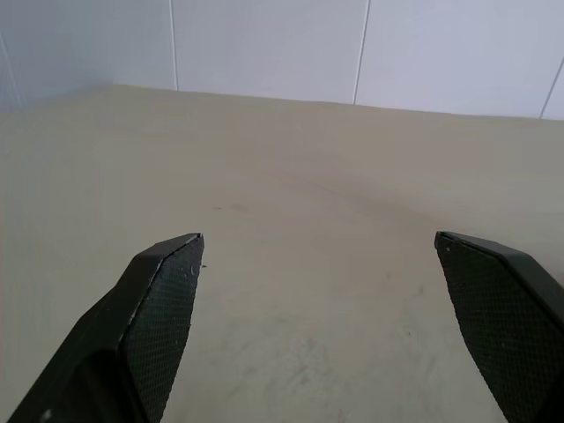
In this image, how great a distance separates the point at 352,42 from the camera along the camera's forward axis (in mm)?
631

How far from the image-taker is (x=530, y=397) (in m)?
0.065

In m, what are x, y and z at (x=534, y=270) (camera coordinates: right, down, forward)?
(0.052, 0.012, 0.071)

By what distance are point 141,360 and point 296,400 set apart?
0.115 meters

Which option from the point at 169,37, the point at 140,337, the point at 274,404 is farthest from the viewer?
the point at 169,37

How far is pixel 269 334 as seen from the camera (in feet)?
0.624

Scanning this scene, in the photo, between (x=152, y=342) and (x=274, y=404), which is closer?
(x=152, y=342)

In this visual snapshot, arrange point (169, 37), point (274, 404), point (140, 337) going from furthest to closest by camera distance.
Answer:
point (169, 37) > point (274, 404) > point (140, 337)

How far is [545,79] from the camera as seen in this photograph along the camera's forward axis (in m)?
0.631

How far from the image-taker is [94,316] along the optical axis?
62 millimetres

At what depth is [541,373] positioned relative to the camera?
63mm

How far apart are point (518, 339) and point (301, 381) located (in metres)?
0.119

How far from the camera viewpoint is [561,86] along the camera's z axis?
25.09 inches

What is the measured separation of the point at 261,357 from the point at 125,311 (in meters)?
0.129

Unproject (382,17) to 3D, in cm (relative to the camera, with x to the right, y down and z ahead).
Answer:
(17.7, -34.3, 60.2)

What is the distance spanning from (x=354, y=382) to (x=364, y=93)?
0.603 m

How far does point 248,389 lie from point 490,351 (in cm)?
11.6

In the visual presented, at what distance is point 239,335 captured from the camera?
0.617ft

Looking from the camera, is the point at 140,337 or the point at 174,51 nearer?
the point at 140,337

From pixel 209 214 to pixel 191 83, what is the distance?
48.8 centimetres

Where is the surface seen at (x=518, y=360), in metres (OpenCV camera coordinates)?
(0.047, 0.029, 0.068)

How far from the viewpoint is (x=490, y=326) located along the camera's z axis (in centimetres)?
7.6
